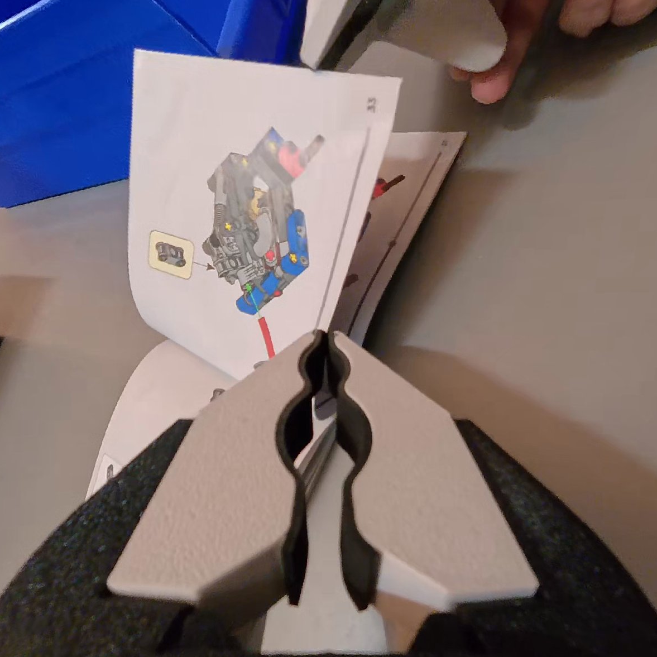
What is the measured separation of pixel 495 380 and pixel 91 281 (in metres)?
0.26

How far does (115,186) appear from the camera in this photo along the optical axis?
329mm

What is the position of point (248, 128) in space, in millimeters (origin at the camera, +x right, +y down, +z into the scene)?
(-27, -63, 157)

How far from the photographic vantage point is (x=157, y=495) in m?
0.07

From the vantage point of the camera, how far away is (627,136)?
18.1 centimetres

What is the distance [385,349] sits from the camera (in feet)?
0.61

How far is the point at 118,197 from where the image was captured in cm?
32.2

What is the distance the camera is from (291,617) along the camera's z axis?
15.4cm

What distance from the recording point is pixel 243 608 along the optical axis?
6.4cm

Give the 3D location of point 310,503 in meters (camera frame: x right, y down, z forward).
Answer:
(-0.008, 0.070, 0.170)

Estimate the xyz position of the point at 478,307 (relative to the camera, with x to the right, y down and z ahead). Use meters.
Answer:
(0.058, -0.006, 0.176)

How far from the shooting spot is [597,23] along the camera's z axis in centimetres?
18.6

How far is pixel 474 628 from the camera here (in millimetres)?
55

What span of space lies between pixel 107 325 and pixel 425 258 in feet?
0.63
